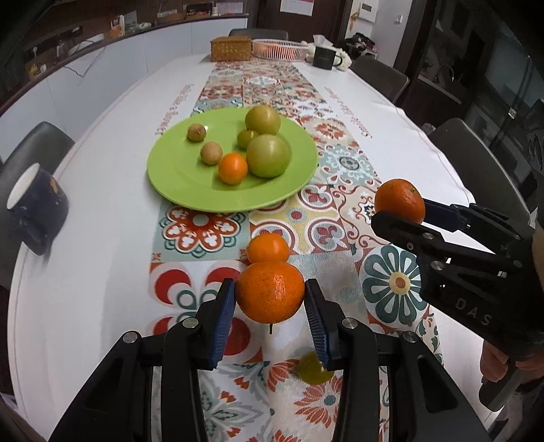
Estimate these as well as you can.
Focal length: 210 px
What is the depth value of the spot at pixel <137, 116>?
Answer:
0.329 m
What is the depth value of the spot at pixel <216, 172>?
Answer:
0.234 m
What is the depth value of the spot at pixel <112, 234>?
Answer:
0.184 m
